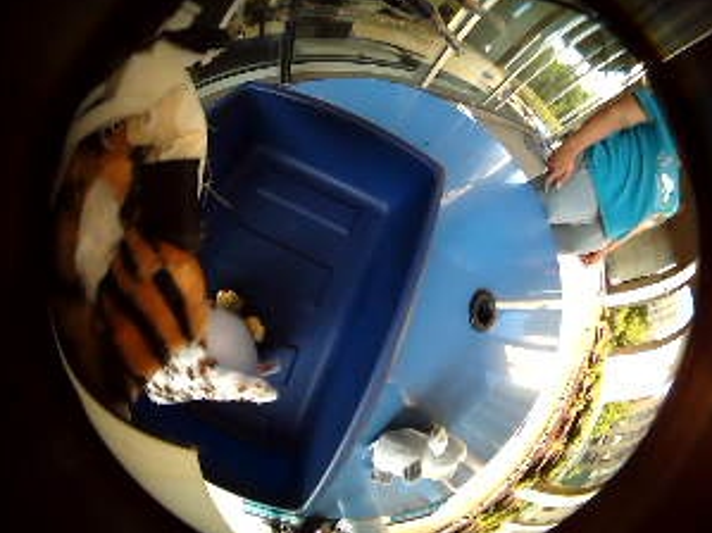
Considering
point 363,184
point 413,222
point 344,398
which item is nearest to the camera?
point 344,398

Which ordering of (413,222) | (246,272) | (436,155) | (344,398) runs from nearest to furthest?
(344,398) → (413,222) → (246,272) → (436,155)

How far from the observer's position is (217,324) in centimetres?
11.7

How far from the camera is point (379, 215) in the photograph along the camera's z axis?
0.23 m

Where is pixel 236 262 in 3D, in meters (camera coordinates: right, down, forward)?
(-0.131, -0.002, 0.178)

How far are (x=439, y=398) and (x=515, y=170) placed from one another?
64.9 cm

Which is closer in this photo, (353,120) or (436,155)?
(353,120)

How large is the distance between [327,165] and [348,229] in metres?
0.08

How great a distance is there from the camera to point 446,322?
0.24 meters

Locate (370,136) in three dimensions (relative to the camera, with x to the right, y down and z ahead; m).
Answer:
(0.012, -0.118, 0.139)

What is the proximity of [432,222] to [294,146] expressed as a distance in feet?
0.59

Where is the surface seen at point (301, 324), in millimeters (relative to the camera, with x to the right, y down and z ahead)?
(-59, 63, 189)

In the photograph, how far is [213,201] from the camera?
0.18 metres

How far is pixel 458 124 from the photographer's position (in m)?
0.34

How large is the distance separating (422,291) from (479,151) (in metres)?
0.41

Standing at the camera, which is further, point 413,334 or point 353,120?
point 413,334

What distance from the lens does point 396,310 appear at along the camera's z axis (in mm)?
121

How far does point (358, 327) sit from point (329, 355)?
5.8 cm

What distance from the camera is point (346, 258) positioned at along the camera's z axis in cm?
21.1

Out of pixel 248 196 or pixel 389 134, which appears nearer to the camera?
pixel 389 134

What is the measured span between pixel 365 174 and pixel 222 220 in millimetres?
177

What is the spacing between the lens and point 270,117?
0.484 ft

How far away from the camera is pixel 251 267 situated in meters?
0.18
